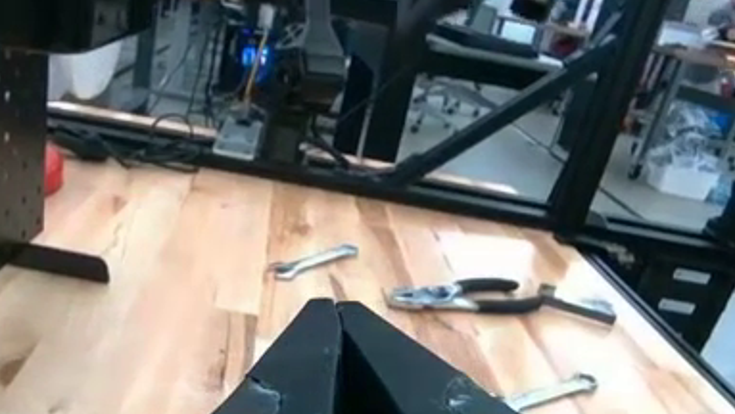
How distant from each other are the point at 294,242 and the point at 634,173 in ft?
17.757

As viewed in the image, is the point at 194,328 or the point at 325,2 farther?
the point at 325,2

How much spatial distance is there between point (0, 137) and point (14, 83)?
3.5 centimetres

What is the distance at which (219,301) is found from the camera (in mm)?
456

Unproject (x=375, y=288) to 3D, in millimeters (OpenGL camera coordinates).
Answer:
(5, -71, -547)

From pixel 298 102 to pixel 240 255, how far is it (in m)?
0.259

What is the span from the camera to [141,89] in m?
2.925

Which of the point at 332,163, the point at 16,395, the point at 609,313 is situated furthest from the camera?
the point at 332,163

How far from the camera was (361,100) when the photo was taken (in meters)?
1.505

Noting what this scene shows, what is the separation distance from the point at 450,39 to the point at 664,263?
834mm

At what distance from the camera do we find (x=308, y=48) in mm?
690

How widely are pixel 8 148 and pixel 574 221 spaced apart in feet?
2.185

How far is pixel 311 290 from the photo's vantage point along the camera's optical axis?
1.680 feet

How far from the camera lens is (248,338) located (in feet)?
1.371

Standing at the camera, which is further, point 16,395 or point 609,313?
point 609,313

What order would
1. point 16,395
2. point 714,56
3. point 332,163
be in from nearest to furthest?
point 16,395 → point 332,163 → point 714,56

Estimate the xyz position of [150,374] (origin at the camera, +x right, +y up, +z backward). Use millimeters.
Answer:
(-130, -100, -354)

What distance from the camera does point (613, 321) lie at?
0.599 meters

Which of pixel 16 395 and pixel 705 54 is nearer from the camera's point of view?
pixel 16 395

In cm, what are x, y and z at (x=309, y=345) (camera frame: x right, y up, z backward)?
(-0.8, -1.9, -8.3)

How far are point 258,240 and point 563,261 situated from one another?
36.2 centimetres

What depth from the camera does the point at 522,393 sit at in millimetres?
441

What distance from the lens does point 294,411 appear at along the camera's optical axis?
0.211 ft
